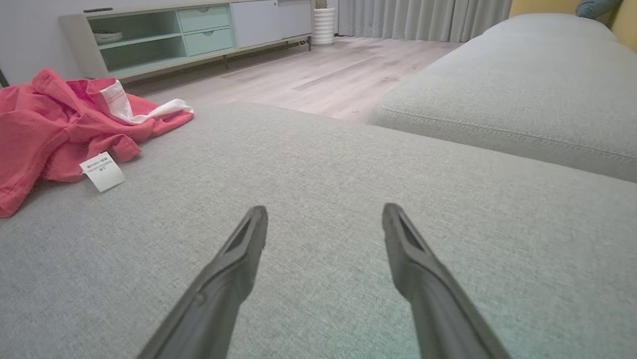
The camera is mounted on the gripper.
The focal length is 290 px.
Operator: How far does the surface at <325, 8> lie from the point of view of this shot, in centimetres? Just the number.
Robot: 311.6
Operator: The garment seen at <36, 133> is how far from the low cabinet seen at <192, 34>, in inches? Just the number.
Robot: 82.0
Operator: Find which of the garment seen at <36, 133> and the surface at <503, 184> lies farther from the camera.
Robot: garment seen at <36, 133>
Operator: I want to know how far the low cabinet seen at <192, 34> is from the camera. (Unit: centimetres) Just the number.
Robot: 201.1
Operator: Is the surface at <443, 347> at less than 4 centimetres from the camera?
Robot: No
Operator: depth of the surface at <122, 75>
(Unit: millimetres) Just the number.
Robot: 1709
